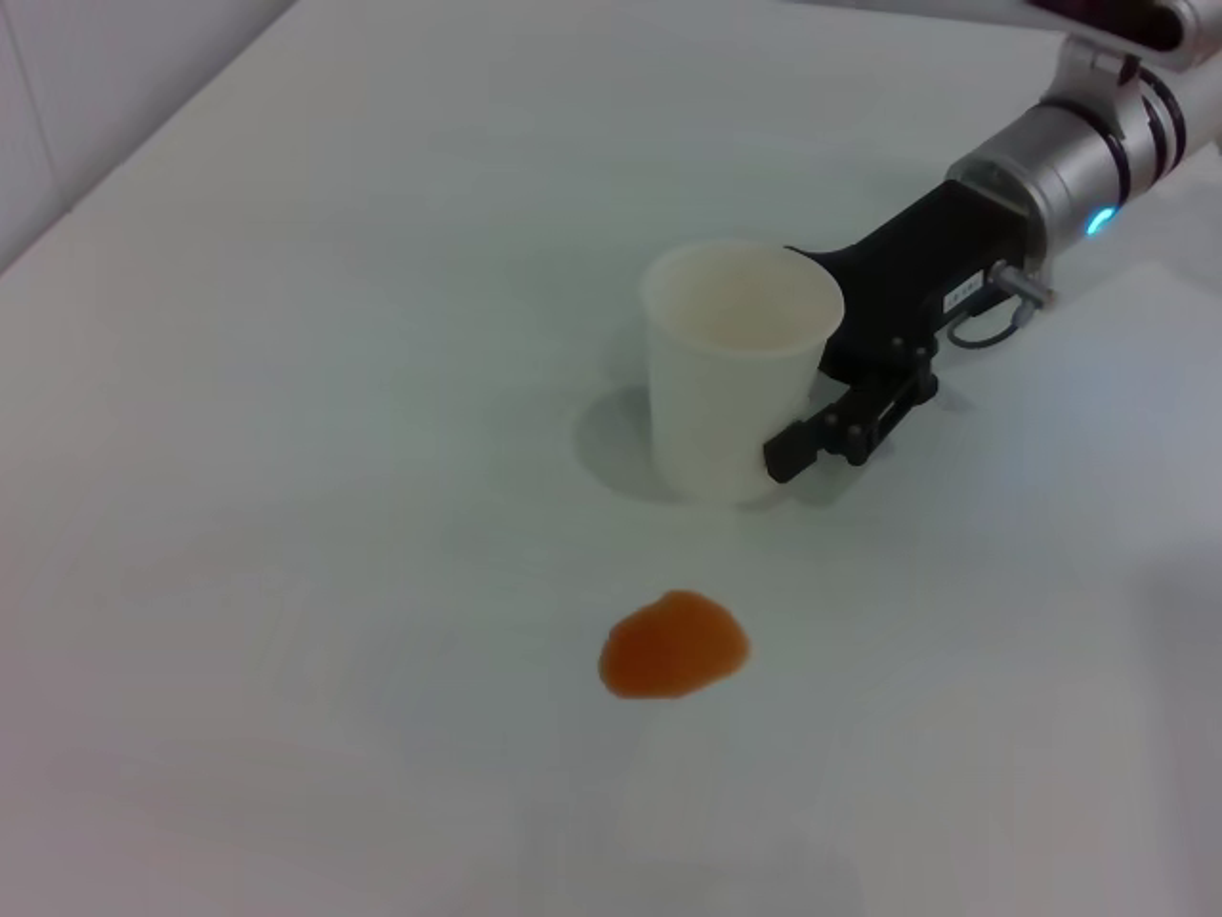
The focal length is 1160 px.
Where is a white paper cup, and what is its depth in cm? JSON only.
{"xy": [745, 314], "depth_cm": 43.3}
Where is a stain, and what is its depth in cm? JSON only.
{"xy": [680, 644], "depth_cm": 40.0}
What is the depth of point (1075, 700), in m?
0.392
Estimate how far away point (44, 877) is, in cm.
32.8
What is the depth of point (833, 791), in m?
0.361
